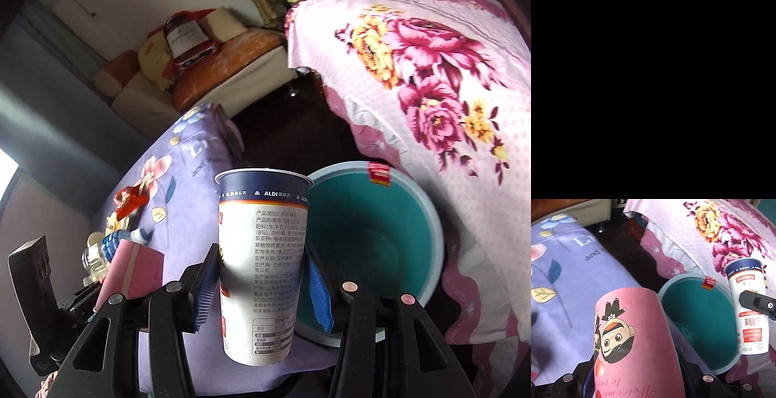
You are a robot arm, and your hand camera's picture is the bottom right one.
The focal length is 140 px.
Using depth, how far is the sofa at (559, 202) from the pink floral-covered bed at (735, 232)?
90.0 cm
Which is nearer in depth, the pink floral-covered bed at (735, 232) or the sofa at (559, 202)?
The pink floral-covered bed
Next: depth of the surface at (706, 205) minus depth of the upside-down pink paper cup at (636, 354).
31.3 cm
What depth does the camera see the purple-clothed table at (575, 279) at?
20.7 cm
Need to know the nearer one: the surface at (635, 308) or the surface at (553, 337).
The surface at (635, 308)
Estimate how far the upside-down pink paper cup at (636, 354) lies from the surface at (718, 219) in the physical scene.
45.7 cm
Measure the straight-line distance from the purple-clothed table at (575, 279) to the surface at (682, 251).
42.3 cm
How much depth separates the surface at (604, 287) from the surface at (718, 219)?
15.4 cm
